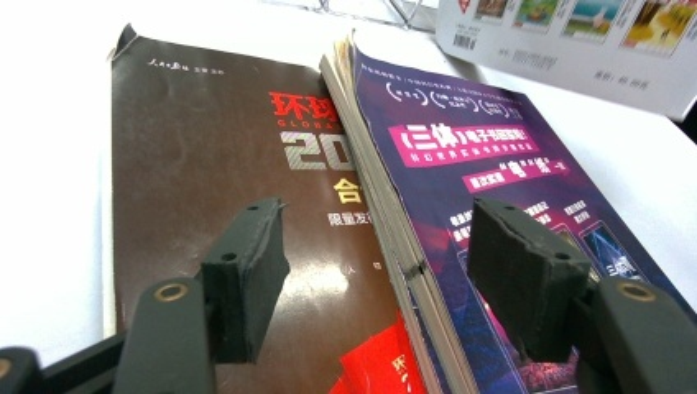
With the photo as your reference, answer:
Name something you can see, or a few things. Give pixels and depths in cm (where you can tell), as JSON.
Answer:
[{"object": "purple magazine", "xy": [502, 197]}, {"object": "dark brown book", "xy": [214, 164], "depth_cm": 14.4}]

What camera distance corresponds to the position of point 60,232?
4.41 inches

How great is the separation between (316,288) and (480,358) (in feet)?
0.20

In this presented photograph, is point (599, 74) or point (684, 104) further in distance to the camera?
point (599, 74)

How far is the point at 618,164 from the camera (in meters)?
0.32

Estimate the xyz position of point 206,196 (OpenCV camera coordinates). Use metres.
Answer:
(-0.054, 0.000, 0.135)

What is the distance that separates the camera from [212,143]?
150 mm

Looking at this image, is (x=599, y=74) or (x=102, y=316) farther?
(x=599, y=74)

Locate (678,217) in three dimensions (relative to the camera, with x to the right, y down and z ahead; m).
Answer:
(0.283, 0.017, 0.303)

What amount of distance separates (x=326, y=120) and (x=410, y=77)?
0.215 ft

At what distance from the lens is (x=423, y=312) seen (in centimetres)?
13.2

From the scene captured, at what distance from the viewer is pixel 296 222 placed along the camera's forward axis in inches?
5.70

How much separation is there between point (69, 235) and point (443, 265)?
0.423ft

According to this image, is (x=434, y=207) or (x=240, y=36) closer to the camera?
(x=434, y=207)

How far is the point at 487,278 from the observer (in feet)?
0.30

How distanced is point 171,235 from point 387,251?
8.3 centimetres

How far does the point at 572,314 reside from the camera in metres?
0.07

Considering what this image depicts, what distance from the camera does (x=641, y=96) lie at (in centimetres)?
22.5
